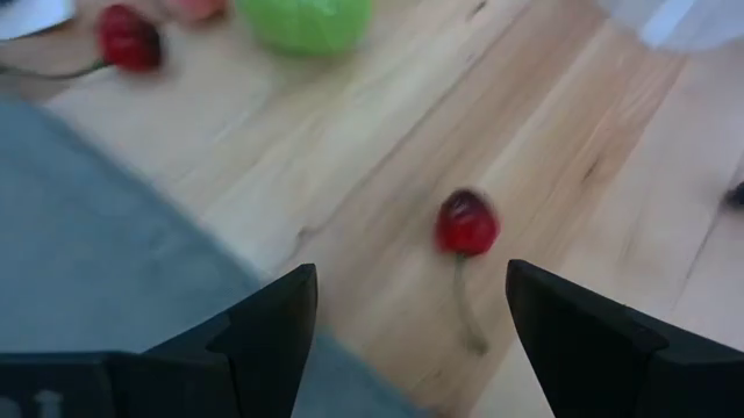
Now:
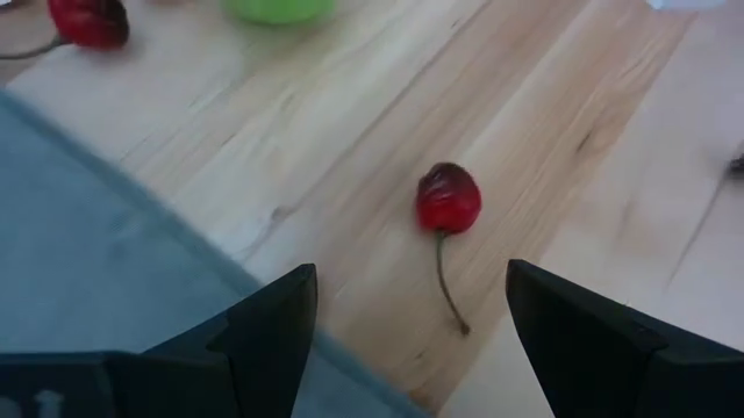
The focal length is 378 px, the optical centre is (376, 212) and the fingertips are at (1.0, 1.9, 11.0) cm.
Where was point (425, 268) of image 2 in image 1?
[445, 287]
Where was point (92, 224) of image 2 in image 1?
[131, 243]
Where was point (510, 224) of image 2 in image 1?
[525, 247]
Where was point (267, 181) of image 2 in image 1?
[294, 202]
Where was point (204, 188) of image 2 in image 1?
[233, 207]
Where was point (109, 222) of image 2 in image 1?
[149, 240]
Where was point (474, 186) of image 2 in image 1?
[493, 211]
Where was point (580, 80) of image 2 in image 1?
[586, 113]
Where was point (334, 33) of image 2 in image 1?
[356, 63]
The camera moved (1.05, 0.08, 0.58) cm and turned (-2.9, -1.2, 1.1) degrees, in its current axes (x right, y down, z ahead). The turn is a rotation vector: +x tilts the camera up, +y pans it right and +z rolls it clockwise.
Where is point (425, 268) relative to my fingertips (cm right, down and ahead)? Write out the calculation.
In image 1: (445, 287)
Lens distortion: small
Corrected for the turn = (445, 287) rotated by (2.9, 1.2, -1.1) degrees = (454, 266)
Shift in x = 454 - 425 = 29 px
Pixels from centre = 454 - 376 = 78 px
Depth = (focal length * move right - pixels from centre * move ahead) / shift = (378 * 1.05 - 78 * 0.58) / 29 = (396.9 - 45.24) / 29 = 351.66 / 29 = 12.1 cm
Right of the camera = (x - centre x) * depth / focal length = (425 - 376) * 12.1 / 378 = 1.6 cm
Down from the camera = (y - centre y) * depth / focal length = (268 - 212) * 12.1 / 378 = 1.8 cm
Offset = (right, down, depth) - fingertips = (1.6, 1.8, 12.1) - (1.0, 1.9, 11.0) = (0.6, -0.1, 1.1) cm
Between the fingers? maybe
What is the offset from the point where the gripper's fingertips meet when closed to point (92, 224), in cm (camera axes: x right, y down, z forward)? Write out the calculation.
In image 1: (131, 243)
Lens distortion: small
Corrected for the turn = (131, 243) rotated by (2.9, 1.2, -1.1) degrees = (143, 228)
Shift in x = 143 - 92 = 51 px
Pixels from centre = 143 - 376 = -233 px
Depth = (focal length * move right - pixels from centre * move ahead) / shift = (378 * 1.05 - (-233) * 0.58) / 51 = (396.9 - (-135.14)) / 51 = 532.04 / 51 = 10.4 cm
Right of the camera = (x - centre x) * depth / focal length = (92 - 376) * 10.4 / 378 = -7.8 cm
Down from the camera = (y - centre y) * depth / focal length = (224 - 212) * 10.4 / 378 = 0.3 cm
Offset = (right, down, depth) - fingertips = (-7.8, 0.3, 10.4) - (1.0, 1.9, 11.0) = (-8.8, -1.6, -0.6) cm
Between the fingers? no
